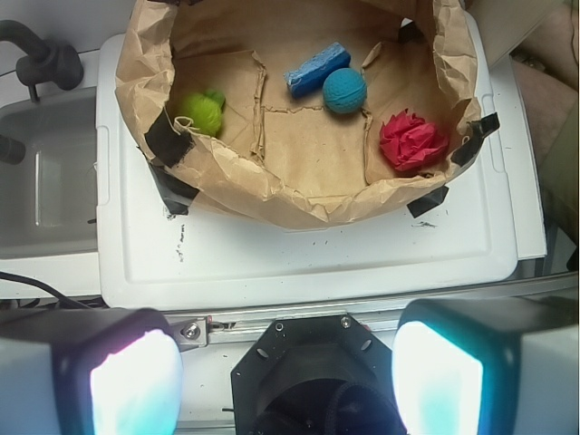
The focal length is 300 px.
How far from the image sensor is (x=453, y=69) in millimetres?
195

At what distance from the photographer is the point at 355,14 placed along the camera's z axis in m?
0.289

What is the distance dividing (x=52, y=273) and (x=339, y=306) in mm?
301

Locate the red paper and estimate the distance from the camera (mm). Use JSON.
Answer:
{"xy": [412, 141], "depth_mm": 255}

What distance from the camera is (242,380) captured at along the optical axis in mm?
261

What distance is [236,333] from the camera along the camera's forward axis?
28.2 centimetres

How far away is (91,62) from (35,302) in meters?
0.274

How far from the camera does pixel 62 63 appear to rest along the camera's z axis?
0.295 meters

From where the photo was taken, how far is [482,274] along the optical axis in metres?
0.284

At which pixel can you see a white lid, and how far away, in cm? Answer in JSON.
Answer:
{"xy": [299, 258], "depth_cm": 28.9}

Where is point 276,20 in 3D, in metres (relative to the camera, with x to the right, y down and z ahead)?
(0.001, -0.204, 0.292)

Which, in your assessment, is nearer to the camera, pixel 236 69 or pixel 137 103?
pixel 137 103

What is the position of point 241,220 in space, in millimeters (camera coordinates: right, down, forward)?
(-34, -1, 293)

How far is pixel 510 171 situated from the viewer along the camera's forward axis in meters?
0.296

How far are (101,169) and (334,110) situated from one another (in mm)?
241

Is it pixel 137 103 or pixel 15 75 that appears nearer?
pixel 137 103

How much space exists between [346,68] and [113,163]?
10.03 inches

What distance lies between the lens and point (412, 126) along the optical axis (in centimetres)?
25.2

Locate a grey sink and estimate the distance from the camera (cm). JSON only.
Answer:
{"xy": [46, 172], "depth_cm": 32.5}
